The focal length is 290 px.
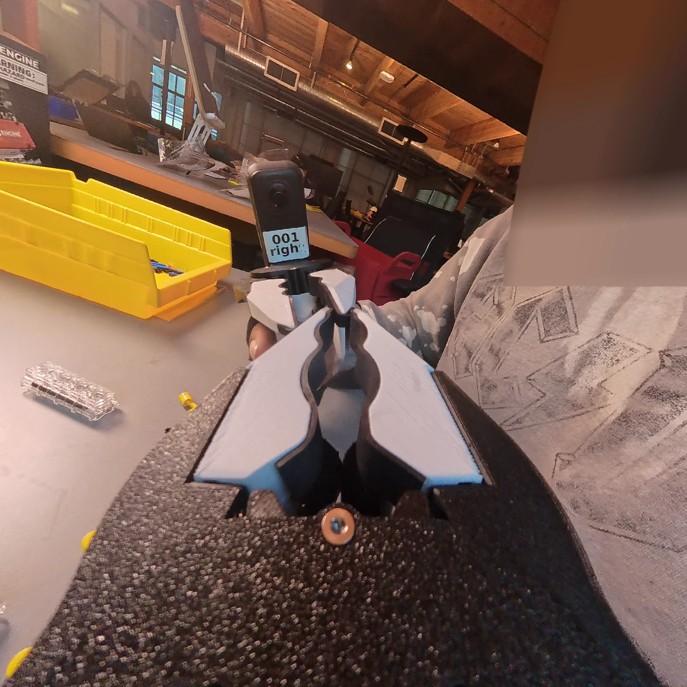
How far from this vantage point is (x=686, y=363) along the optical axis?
0.165 meters

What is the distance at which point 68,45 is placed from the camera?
3.313 metres

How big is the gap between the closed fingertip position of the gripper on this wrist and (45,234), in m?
0.385

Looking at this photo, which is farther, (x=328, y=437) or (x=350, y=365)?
(x=350, y=365)

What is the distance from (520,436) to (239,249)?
671mm

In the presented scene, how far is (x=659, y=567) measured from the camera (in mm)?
150

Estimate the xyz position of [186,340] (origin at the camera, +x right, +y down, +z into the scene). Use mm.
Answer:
(-199, -4, 366)

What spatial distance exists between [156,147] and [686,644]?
130.5 cm

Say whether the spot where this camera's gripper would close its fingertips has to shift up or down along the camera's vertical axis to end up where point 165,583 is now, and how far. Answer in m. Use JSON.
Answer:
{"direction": "down", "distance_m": 0.052}

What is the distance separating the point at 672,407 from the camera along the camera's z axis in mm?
164

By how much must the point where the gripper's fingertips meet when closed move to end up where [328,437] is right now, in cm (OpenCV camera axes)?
(-1.6, 11.4, 15.3)

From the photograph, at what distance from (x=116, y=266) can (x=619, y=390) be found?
1.567ft

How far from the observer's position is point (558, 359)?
223mm

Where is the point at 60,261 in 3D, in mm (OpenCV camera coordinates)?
(-330, -95, 336)

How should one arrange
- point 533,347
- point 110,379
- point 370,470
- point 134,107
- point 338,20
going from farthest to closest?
point 134,107 → point 338,20 → point 110,379 → point 533,347 → point 370,470

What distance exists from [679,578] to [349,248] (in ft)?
2.160

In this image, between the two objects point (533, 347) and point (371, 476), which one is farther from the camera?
point (533, 347)

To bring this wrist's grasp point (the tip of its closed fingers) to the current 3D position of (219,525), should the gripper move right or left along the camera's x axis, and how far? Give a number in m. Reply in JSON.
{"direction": "left", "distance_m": 0.023}

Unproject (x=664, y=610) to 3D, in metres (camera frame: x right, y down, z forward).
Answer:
(0.160, 0.133, 0.144)

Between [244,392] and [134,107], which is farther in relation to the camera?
[134,107]

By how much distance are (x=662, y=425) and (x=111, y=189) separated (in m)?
0.724

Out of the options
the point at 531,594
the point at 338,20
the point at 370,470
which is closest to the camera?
the point at 531,594

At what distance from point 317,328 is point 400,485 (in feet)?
0.226

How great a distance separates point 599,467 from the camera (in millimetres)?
182

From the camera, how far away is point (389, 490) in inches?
2.85

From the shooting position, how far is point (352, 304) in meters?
0.163

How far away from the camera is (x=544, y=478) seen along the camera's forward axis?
7.97 inches
